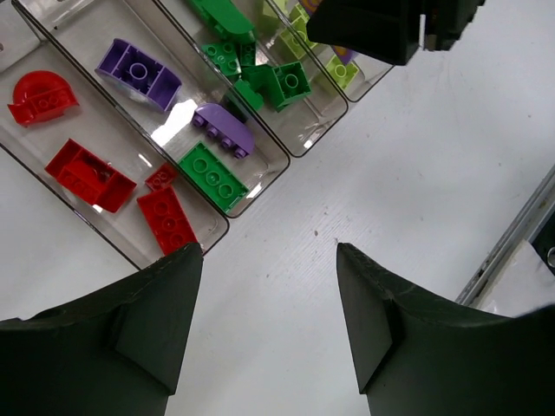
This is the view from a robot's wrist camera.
Is the legos located at [212, 178] in excess of 200 mm from the lens? Reply YES or NO. -> YES
quick q: the spot at pixel [440, 286] farther from cam than the spot at pixel [388, 331]? Reply YES or NO. -> YES
Is the spot at pixel [302, 155] less than 900 mm from the camera? Reply YES or NO. -> YES
what is distance of the spot at pixel [309, 217] to the camera -> 373 mm
Determine the distance from the spot at pixel [489, 400] to the legos located at [212, 178]. -> 284 mm
Find which of the spot at pixel [489, 400] and the spot at pixel [57, 224] lies farther from the camera. -> The spot at pixel [57, 224]
